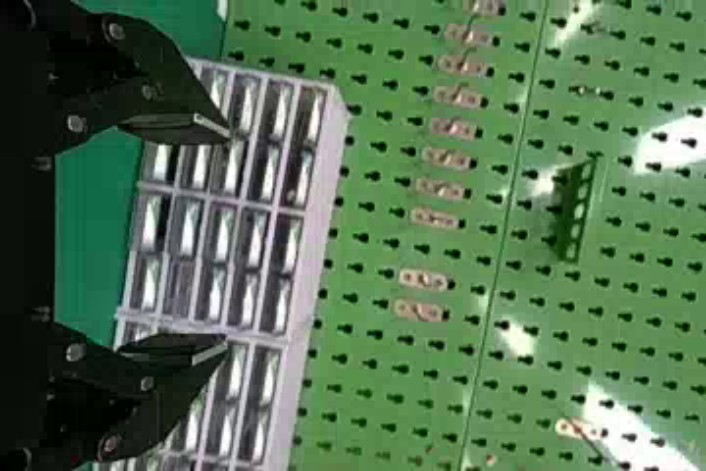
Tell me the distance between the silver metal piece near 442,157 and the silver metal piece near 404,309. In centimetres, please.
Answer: approx. 24.7 centimeters
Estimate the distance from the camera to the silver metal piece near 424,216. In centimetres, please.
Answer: approx. 67.2 centimeters
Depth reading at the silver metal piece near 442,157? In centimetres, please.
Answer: approx. 67.1 centimeters
